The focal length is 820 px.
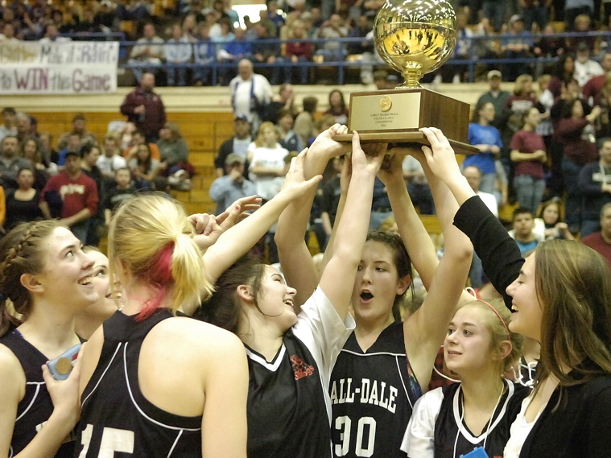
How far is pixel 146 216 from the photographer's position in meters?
2.04

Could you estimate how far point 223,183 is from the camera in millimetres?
8453

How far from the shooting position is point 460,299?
2.89 m

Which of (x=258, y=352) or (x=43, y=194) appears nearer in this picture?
(x=258, y=352)

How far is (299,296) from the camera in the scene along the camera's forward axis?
2.80 meters

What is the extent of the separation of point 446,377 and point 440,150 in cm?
87

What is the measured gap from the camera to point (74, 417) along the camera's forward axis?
2213 mm

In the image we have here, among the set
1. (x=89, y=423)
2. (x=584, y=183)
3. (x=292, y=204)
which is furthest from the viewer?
(x=584, y=183)

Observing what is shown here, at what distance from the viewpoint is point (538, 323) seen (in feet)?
6.88

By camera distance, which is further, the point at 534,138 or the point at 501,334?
the point at 534,138

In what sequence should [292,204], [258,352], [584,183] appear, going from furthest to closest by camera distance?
1. [584,183]
2. [292,204]
3. [258,352]

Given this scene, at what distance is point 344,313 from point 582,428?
0.77 m

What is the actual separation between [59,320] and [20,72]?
36.9 feet

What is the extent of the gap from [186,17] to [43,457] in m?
12.4

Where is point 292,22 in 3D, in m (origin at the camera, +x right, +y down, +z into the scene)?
(-0.21, -3.35, 13.25)

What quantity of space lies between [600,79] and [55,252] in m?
8.21

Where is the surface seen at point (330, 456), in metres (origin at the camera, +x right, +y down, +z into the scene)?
(0.07, 0.65, 2.32)

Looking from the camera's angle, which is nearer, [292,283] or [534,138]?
[292,283]

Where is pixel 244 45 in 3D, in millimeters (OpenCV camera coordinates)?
(-971, -2914, 12953)

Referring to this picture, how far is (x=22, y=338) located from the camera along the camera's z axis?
2.39 m

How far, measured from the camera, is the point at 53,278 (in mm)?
2492

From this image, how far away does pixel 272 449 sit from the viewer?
2.16m

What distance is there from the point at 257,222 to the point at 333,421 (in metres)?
0.68
